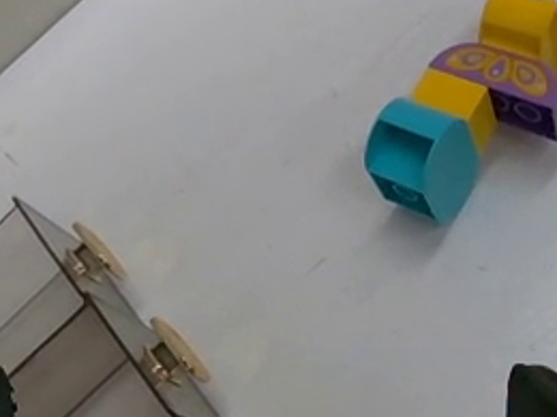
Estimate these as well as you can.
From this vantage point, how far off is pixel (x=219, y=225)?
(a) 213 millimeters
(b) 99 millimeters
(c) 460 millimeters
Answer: (c) 460 millimeters
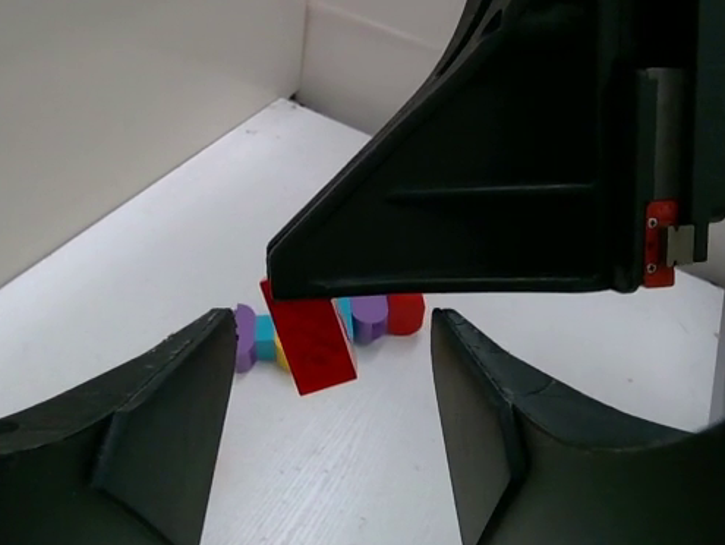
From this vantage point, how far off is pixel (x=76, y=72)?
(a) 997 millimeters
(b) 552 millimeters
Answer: (b) 552 millimeters
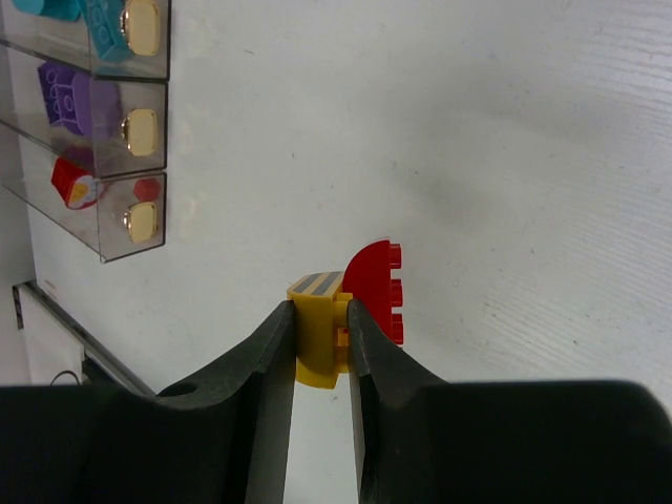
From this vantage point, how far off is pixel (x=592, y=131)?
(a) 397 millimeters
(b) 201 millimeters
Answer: (b) 201 millimeters
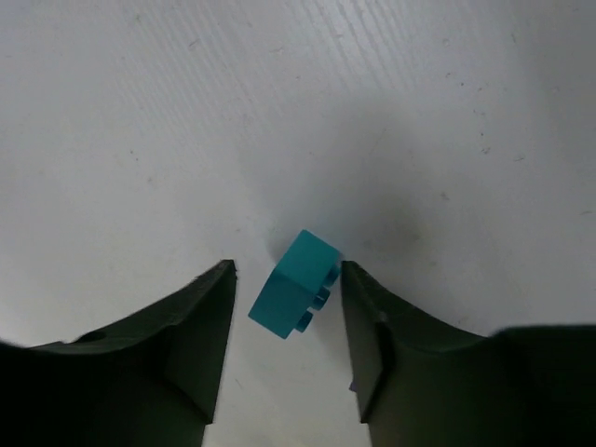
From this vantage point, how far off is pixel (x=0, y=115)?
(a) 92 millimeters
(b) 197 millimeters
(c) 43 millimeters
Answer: (b) 197 millimeters
